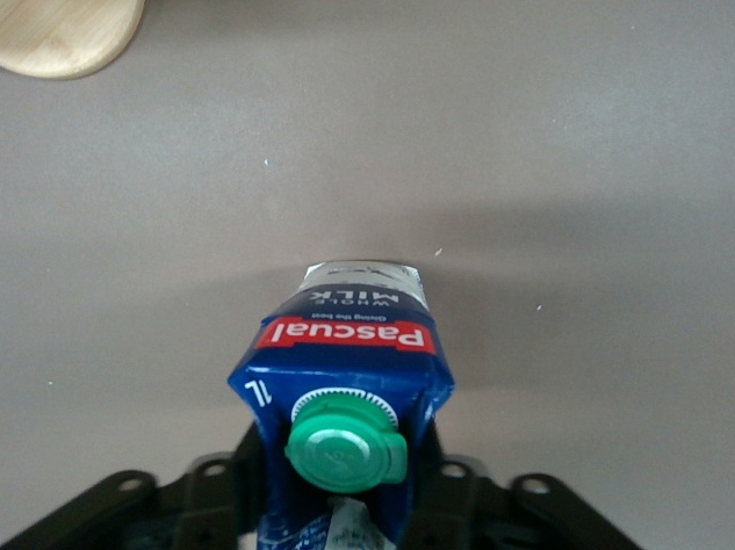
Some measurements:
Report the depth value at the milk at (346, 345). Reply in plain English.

In this image, the depth of the milk at (346, 345) is roughly 140 mm.

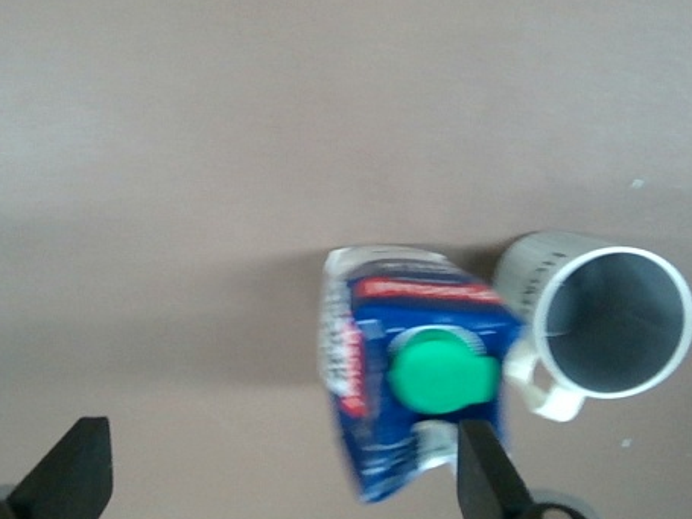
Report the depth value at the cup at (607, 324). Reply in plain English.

In this image, the depth of the cup at (607, 324) is roughly 389 mm.

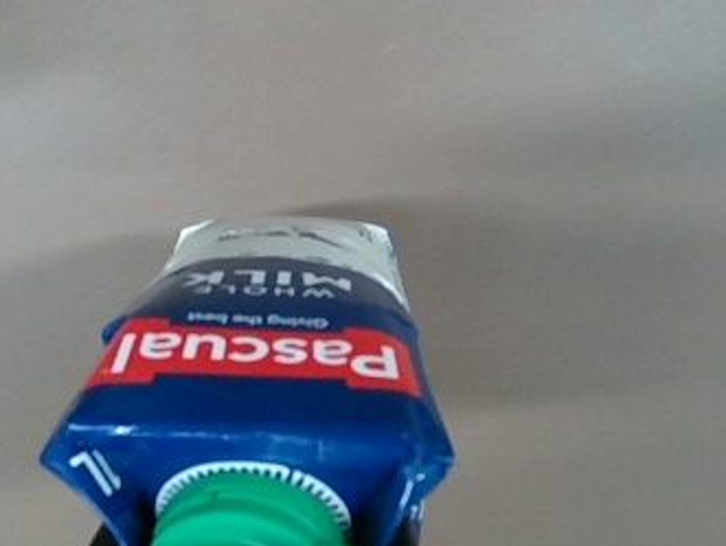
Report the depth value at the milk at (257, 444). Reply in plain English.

In this image, the depth of the milk at (257, 444) is roughly 130 mm.

